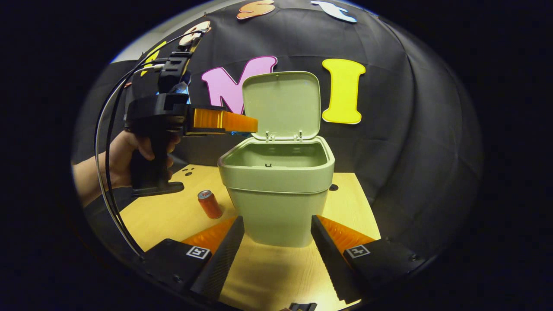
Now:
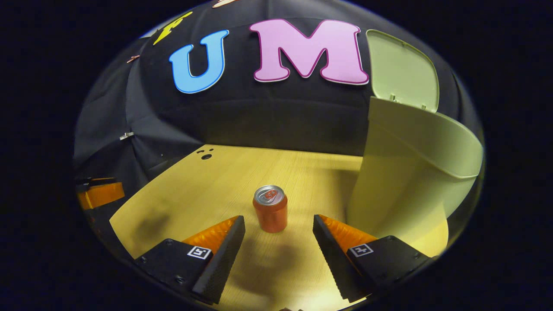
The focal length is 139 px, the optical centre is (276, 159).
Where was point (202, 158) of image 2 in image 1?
[185, 175]
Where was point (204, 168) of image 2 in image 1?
[186, 182]
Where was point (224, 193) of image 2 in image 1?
[194, 197]
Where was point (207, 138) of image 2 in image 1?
[189, 159]
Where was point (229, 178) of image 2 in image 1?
[199, 188]
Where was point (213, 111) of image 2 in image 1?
[190, 141]
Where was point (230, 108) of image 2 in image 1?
[200, 140]
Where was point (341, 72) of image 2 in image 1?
hidden
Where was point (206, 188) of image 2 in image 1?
[184, 194]
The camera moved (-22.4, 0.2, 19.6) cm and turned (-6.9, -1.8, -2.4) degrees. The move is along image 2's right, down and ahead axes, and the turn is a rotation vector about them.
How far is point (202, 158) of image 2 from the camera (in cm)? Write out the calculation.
Match in image 1: (185, 175)
Lens distortion: too large to triangulate
Estimated depth ≈ 62.3 cm
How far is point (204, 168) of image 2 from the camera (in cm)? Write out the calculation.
Match in image 1: (186, 182)
Lens distortion: too large to triangulate
Estimated depth ≈ 53.7 cm
